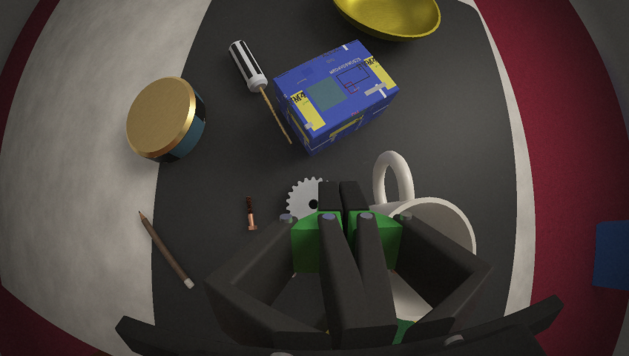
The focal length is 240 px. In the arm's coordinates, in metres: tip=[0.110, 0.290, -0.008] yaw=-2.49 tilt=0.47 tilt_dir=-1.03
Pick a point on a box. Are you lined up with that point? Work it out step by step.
Box: at (333, 95)
Spot straight below the gripper: (325, 205)
Gap right in the image ≈ 0.004 m
Gap up in the image ≈ 0.079 m
Image right, in the arm's axes = (cos(yaw), sin(yaw)) = (cos(-2.49), sin(-2.49)) = (-0.795, -0.606)
Image up, in the arm's axes = (-sin(yaw), cos(yaw)) = (0.606, -0.795)
Move = gap right × image right + gap up × image up = 0.004 × (-0.795, -0.606) + 0.079 × (0.606, -0.795) = (0.045, -0.065) m
Goal = tip + move = (0.110, 0.290) + (0.045, -0.065) = (0.155, 0.225) m
Length of the move = √(0.045² + (-0.065)²) = 0.079 m
Lined up (within 0.02 m)? 0.079 ≥ 0.02, so no
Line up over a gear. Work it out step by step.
Gear: at (303, 197)
Spot straight below the gripper: (325, 205)
Gap right in the image ≈ -0.018 m
Gap up in the image ≈ 0.006 m
Image right, in the arm's axes = (cos(yaw), sin(yaw)) = (cos(-2.49), sin(-2.49)) = (-0.795, -0.606)
Image up, in the arm's axes = (-sin(yaw), cos(yaw)) = (0.606, -0.795)
Move = gap right × image right + gap up × image up = -0.018 × (-0.795, -0.606) + 0.006 × (0.606, -0.795) = (0.018, 0.006) m
Goal = tip + move = (0.110, 0.290) + (0.018, 0.006) = (0.128, 0.296) m
Length of the move = √(0.018² + 0.006²) = 0.019 m
Lined up before moving (within 0.02 m)? 0.019 < 0.02, so yes
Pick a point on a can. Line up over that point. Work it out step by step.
Can: at (165, 120)
Spot straight below the gripper: (325, 205)
Gap right in the image ≈ -0.145 m
Gap up in the image ≈ 0.073 m
Image right, in the arm's axes = (cos(yaw), sin(yaw)) = (cos(-2.49), sin(-2.49)) = (-0.795, -0.606)
Image up, in the arm's axes = (-sin(yaw), cos(yaw)) = (0.606, -0.795)
Move = gap right × image right + gap up × image up = -0.145 × (-0.795, -0.606) + 0.073 × (0.606, -0.795) = (0.160, 0.030) m
Goal = tip + move = (0.110, 0.290) + (0.160, 0.030) = (0.270, 0.320) m
Length of the move = √(0.160² + 0.030²) = 0.163 m
Lined up before moving (within 0.02 m)? 0.163 ≥ 0.02, so no
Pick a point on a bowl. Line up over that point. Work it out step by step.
Bowl: at (392, 18)
Spot straight below the gripper: (325, 205)
Gap right in the image ≈ 0.092 m
Gap up in the image ≈ 0.229 m
Image right, in the arm's axes = (cos(yaw), sin(yaw)) = (cos(-2.49), sin(-2.49)) = (-0.795, -0.606)
Image up, in the arm's axes = (-sin(yaw), cos(yaw)) = (0.606, -0.795)
Move = gap right × image right + gap up × image up = 0.092 × (-0.795, -0.606) + 0.229 × (0.606, -0.795) = (0.066, -0.238) m
Goal = tip + move = (0.110, 0.290) + (0.066, -0.238) = (0.176, 0.052) m
Length of the move = √(0.066² + (-0.238)²) = 0.247 m
Lined up before moving (within 0.02 m)? 0.247 ≥ 0.02, so no
